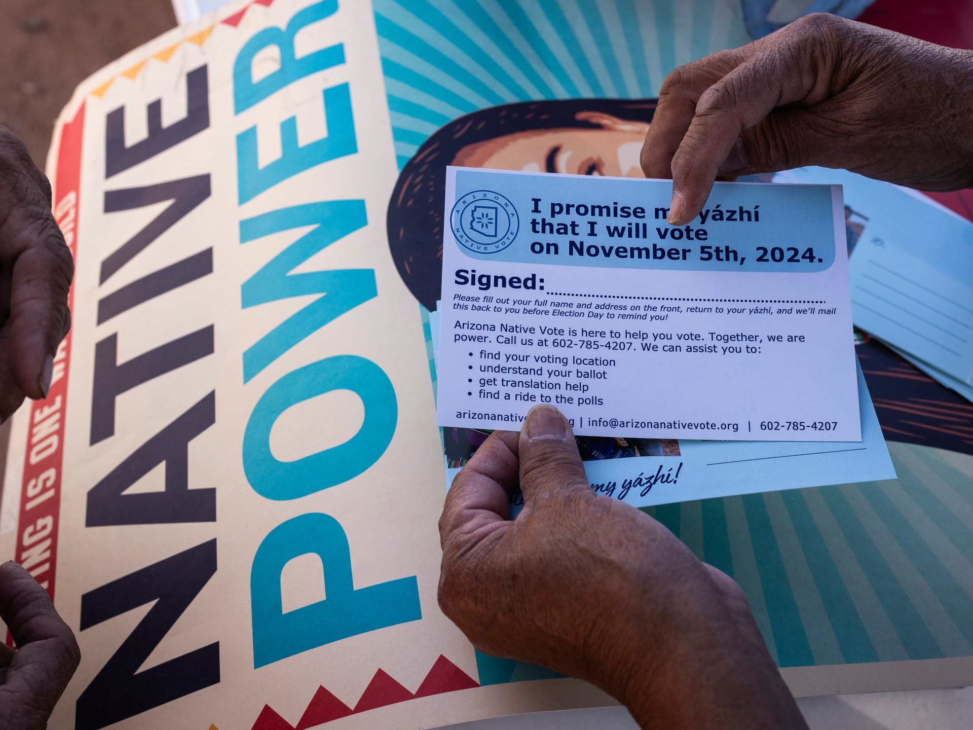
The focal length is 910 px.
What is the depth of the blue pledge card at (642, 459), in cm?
32.1
